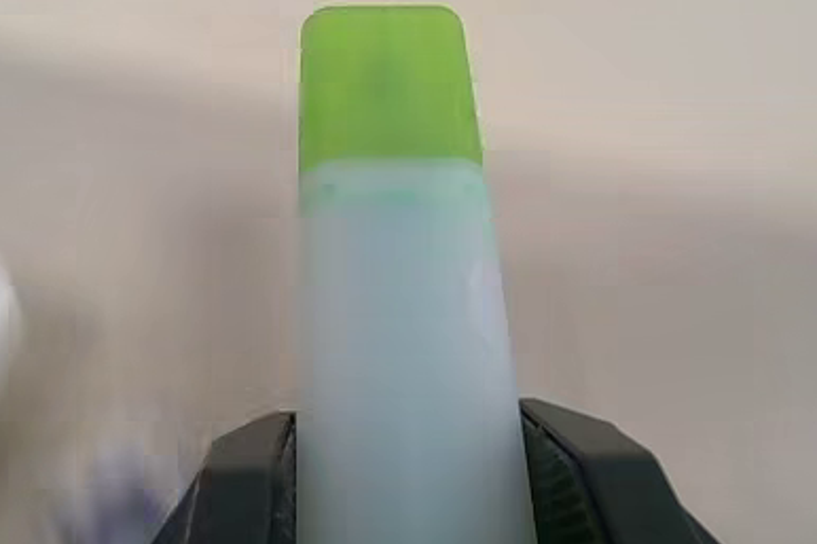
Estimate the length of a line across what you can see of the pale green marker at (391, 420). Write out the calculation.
Actual size ≈ 2.3 cm
Endpoints: (299, 420), (517, 420)
Size in pixels = 517 - 299 = 218 px
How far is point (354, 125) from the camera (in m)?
0.10
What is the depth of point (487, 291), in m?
0.09
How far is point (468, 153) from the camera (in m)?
0.10
